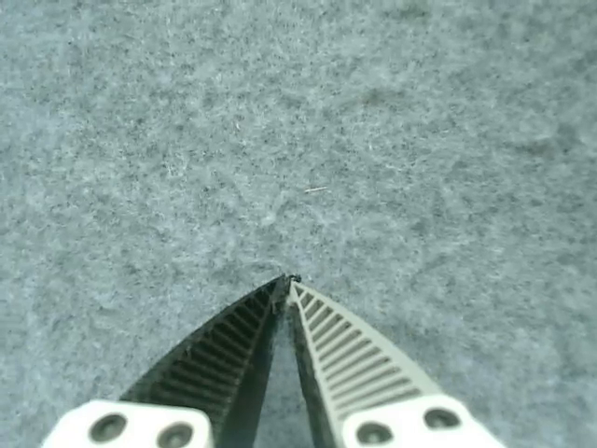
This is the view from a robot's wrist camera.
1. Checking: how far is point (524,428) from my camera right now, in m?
Estimated at 0.122 m.
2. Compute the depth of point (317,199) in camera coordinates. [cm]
Close to 14.0 cm.
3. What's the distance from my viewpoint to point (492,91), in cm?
The camera is 13.5 cm from point (492,91).
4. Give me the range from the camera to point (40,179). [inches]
Point (40,179) sits about 6.2 in away.
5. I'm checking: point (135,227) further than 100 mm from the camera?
Yes.
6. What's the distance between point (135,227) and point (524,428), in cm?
It's about 13.9 cm.
